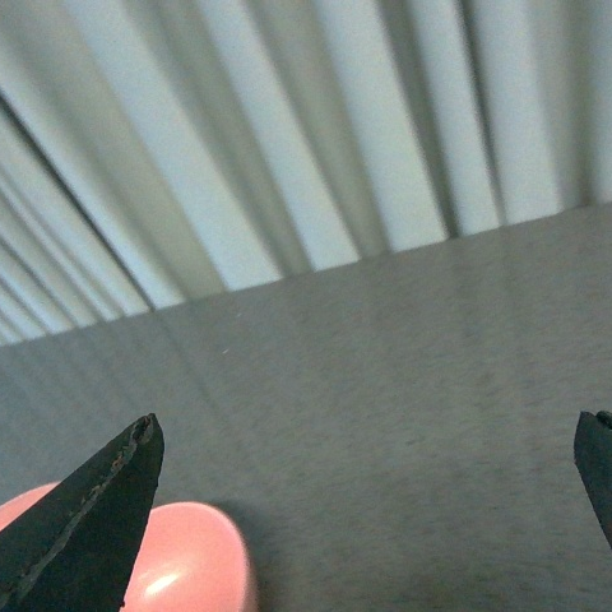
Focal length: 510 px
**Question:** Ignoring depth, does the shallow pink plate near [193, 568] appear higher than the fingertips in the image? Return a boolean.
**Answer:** false

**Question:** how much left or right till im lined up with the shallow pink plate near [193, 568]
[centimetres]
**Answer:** 9.0 cm left

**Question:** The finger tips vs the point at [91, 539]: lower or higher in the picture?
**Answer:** higher

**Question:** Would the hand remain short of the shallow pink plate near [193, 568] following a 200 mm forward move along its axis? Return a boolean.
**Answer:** false

